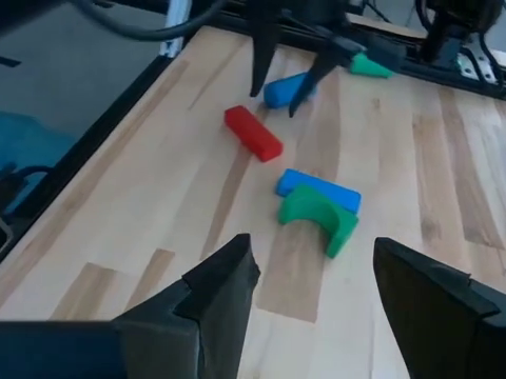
[INFO] the blue block at [345, 198] left-right offset from the jaws: 4.5 centimeters to the right.
[INFO] fingers to the blue block at [345, 198] forward along the gripper's pointing direction: 19.7 centimeters.
[INFO] the red block at [260, 141] distance along gripper axis: 25.0 centimeters.
[INFO] the red block at [260, 141] left/right from fingers: 3.6 centimeters to the left.
